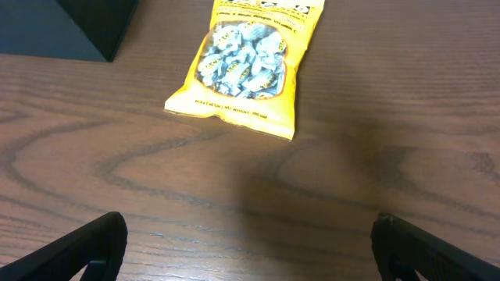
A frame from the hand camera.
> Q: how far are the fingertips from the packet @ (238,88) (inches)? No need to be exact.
5
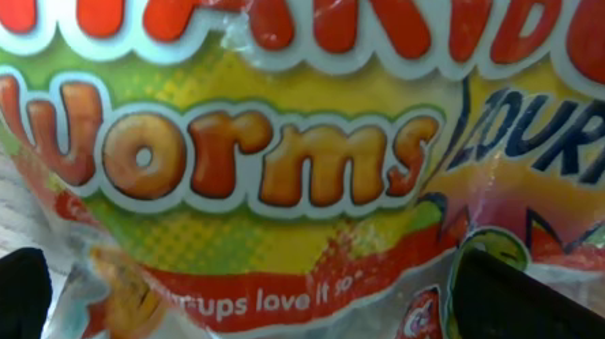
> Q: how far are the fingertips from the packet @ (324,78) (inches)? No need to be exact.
2
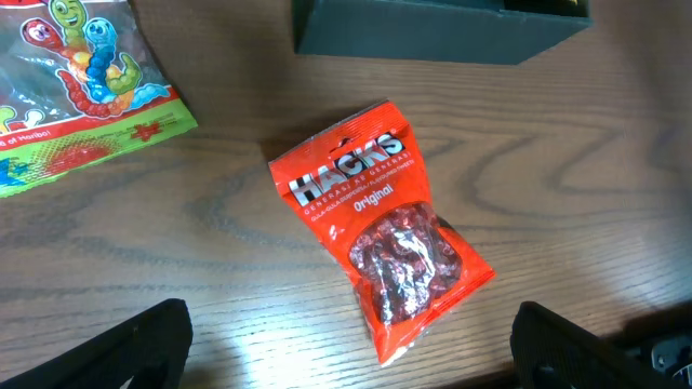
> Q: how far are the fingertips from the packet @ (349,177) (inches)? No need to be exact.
6
